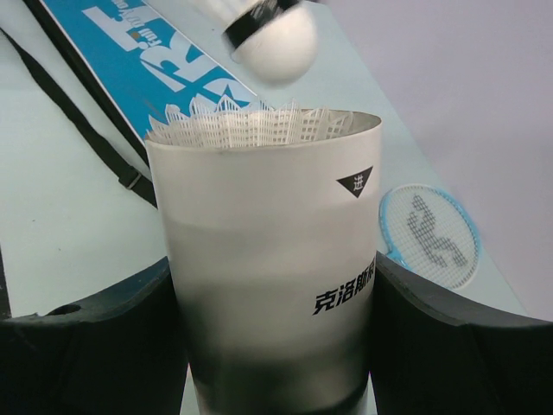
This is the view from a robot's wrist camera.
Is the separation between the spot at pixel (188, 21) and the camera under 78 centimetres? yep
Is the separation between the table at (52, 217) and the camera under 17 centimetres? nope
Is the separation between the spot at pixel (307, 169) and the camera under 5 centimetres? nope
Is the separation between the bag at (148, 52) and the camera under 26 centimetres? nope
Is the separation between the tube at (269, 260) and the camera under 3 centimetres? nope
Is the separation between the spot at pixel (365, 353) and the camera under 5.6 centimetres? nope
